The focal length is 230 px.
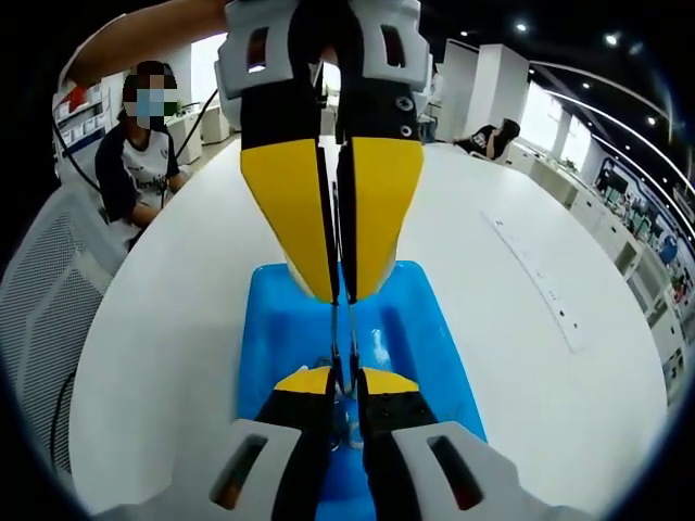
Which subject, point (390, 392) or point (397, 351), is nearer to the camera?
point (390, 392)

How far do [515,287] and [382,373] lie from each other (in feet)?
0.793

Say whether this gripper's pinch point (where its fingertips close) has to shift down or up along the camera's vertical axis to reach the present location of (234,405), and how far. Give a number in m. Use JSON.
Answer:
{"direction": "down", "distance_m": 0.037}

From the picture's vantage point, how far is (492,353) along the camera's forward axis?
0.172 metres

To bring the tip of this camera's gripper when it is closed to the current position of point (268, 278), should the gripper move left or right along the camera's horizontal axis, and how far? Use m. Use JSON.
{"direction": "left", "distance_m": 0.059}

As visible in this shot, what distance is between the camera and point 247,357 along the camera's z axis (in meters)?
0.106

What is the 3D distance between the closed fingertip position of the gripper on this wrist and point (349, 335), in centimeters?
5.1

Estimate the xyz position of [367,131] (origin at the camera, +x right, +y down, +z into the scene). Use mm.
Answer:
(5, -37, 56)

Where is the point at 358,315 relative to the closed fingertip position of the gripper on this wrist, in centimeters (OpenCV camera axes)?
(0.4, -2.0, 6.5)

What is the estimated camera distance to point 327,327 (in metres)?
0.179

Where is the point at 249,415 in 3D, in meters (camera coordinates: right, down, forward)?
(-0.050, 0.075, 0.089)

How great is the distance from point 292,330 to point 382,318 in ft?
0.248

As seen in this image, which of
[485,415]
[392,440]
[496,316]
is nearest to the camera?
[392,440]

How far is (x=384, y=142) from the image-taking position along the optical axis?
0.186ft

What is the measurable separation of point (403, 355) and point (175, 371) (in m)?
0.187

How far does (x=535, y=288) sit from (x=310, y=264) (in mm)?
320

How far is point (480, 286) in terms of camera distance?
23.3 centimetres

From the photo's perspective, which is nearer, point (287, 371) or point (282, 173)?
point (282, 173)

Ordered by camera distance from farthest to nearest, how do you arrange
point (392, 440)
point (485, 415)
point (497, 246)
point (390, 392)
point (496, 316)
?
1. point (497, 246)
2. point (496, 316)
3. point (485, 415)
4. point (390, 392)
5. point (392, 440)

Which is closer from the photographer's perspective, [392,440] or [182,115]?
[392,440]

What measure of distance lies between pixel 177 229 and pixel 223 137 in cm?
425.3

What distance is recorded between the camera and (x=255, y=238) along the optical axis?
0.256m

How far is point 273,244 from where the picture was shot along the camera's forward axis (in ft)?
0.822

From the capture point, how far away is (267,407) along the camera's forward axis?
0.067 metres

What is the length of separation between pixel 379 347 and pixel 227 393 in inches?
4.82

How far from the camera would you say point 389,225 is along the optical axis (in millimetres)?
63

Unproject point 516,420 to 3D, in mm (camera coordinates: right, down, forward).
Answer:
(141, 132, 121)
